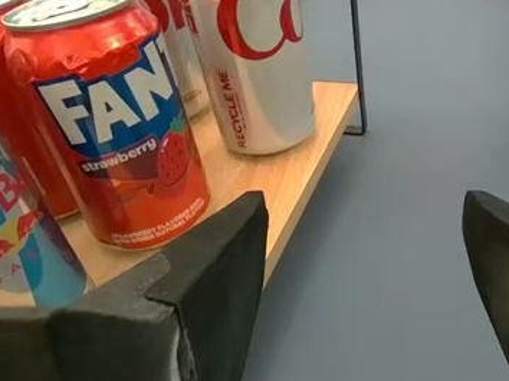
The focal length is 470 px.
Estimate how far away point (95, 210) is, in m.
0.223
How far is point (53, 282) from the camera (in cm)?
18.6
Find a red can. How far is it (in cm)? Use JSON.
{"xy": [85, 55], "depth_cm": 18.5}
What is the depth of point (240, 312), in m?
0.085
